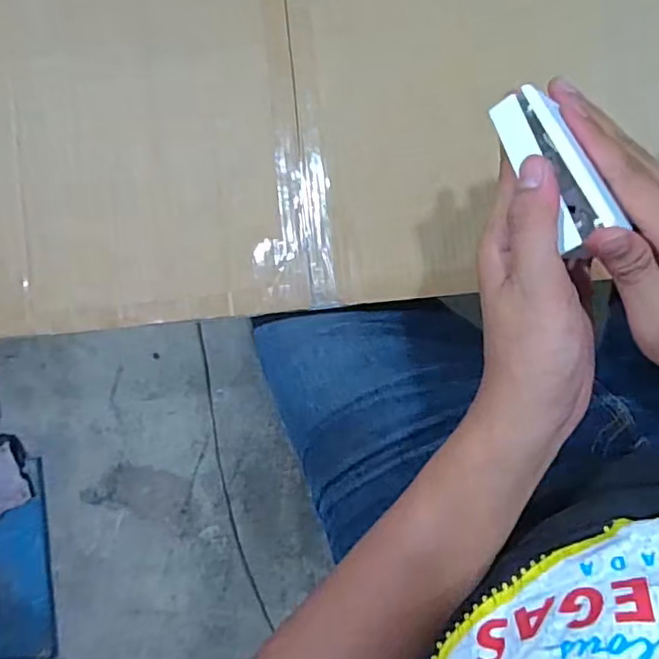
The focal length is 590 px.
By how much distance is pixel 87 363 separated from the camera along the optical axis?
139.6cm

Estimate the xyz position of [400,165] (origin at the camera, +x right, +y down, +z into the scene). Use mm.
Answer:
(62, -141, 476)

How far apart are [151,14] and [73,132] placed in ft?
0.43

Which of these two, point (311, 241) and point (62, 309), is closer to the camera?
point (311, 241)

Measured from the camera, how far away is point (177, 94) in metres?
0.53

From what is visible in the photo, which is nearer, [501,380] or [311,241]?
[501,380]

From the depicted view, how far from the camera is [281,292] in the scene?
50.8cm

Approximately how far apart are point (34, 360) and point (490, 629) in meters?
1.32

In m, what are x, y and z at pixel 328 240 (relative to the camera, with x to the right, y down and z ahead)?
(0.002, -0.079, 0.497)

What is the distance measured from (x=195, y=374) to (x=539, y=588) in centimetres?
112.8

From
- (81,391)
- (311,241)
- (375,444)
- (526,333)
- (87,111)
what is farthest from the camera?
(81,391)

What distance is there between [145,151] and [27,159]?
115 millimetres

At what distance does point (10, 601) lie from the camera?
150.6 cm

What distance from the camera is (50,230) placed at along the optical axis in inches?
22.44

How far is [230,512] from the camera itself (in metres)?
1.35

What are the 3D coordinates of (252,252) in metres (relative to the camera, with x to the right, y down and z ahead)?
(-0.062, -0.070, 0.515)

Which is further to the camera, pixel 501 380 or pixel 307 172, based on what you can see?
pixel 307 172

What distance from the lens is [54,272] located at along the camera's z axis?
1.876ft

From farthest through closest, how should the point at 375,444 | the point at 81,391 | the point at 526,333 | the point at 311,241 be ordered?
the point at 81,391, the point at 311,241, the point at 375,444, the point at 526,333

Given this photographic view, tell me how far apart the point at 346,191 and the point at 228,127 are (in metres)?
0.12

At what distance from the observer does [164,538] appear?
136.4cm

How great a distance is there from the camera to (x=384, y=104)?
0.47m

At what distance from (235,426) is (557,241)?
114.9 centimetres
